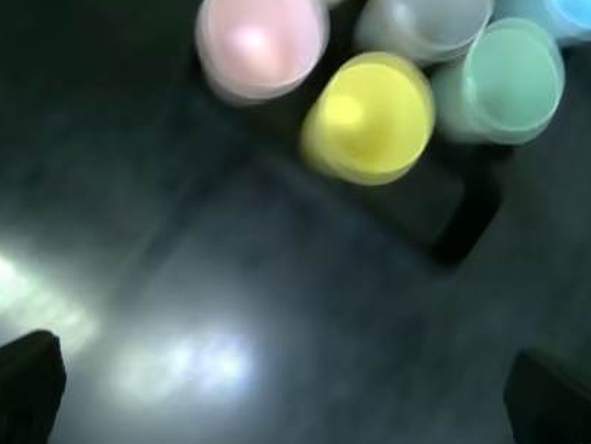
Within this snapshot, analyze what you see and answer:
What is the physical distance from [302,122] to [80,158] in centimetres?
17.7

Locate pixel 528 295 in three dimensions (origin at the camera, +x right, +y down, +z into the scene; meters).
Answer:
(0.215, 0.069, 0.450)

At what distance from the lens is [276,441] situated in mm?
385

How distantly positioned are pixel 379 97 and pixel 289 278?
0.16 meters

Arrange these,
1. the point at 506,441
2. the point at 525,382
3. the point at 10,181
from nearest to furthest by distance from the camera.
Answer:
1. the point at 525,382
2. the point at 10,181
3. the point at 506,441

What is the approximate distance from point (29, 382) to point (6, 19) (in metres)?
0.34

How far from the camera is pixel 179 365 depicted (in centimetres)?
36.3

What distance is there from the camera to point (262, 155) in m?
0.38

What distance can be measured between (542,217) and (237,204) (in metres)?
0.29

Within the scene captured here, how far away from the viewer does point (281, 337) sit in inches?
15.17

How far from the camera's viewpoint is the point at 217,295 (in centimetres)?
37.1

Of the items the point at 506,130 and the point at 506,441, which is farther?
the point at 506,441

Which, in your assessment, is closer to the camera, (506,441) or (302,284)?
(302,284)

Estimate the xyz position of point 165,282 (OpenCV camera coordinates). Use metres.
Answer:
(-0.102, 0.048, 0.360)

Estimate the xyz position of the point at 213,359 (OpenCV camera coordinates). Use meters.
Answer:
(-0.066, 0.110, 0.370)

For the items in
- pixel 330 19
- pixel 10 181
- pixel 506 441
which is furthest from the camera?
pixel 506 441

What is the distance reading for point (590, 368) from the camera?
472 mm

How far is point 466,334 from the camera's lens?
1.420 ft

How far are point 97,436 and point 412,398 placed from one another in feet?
0.87

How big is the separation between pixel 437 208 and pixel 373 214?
6.1 cm

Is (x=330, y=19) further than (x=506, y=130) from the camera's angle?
Yes

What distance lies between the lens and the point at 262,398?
0.38 meters

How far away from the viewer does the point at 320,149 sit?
0.32 metres
